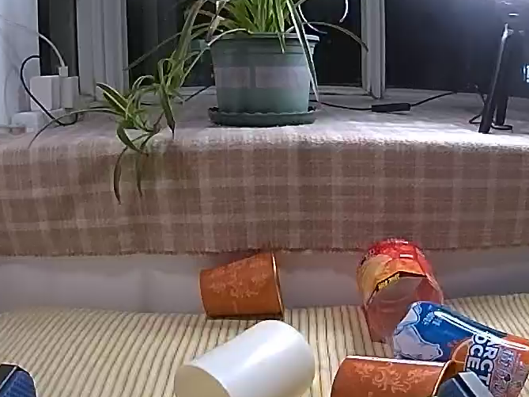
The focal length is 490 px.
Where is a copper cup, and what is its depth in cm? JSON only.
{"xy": [244, 286], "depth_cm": 50.7}
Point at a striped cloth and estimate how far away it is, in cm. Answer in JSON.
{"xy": [337, 182], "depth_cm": 51.9}
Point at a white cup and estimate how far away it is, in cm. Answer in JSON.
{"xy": [249, 379], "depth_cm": 32.6}
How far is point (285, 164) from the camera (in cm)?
51.5
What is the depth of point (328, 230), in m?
0.54
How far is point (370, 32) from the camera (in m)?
1.15
